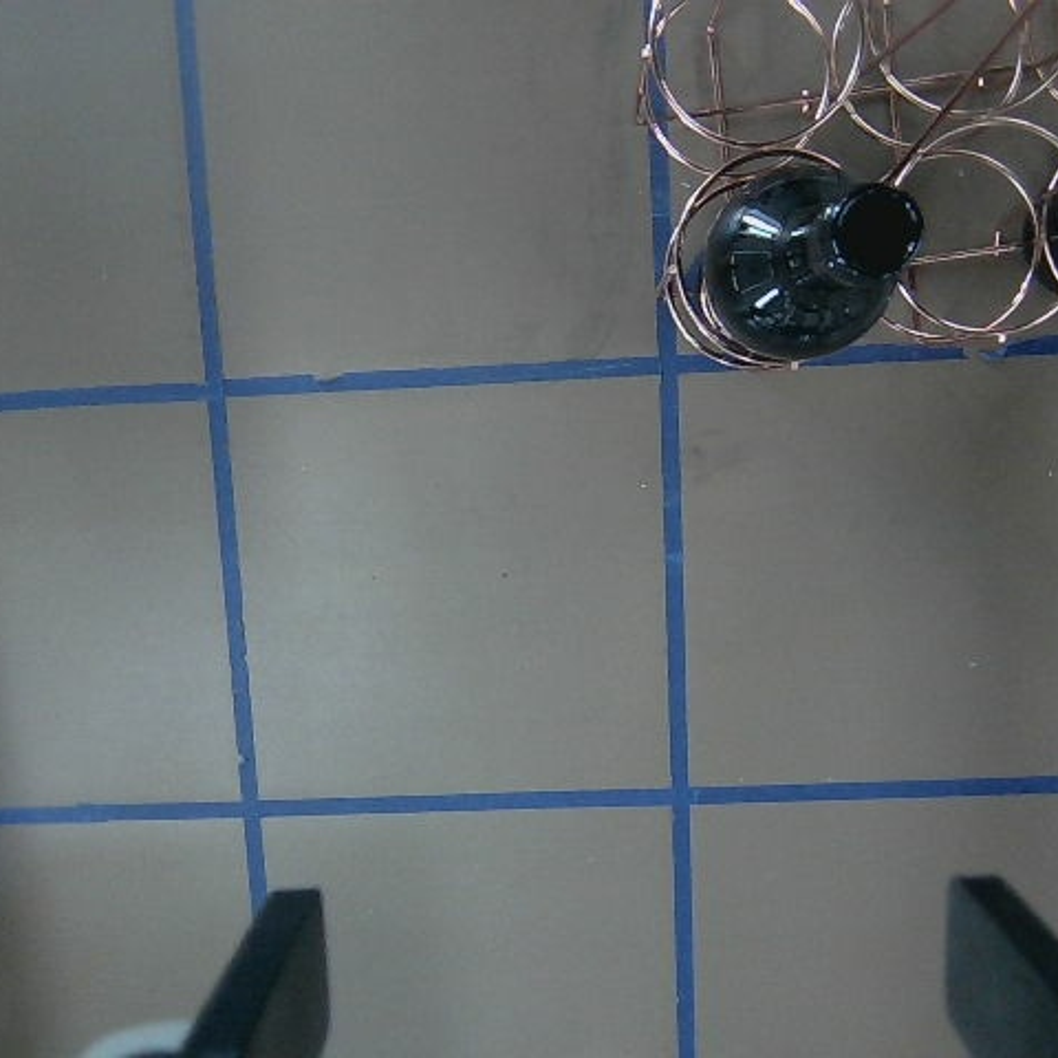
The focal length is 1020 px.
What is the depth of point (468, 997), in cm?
59.3
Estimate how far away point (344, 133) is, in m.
0.53
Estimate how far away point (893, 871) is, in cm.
57.2
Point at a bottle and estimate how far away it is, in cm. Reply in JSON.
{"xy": [785, 243], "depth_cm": 35.8}
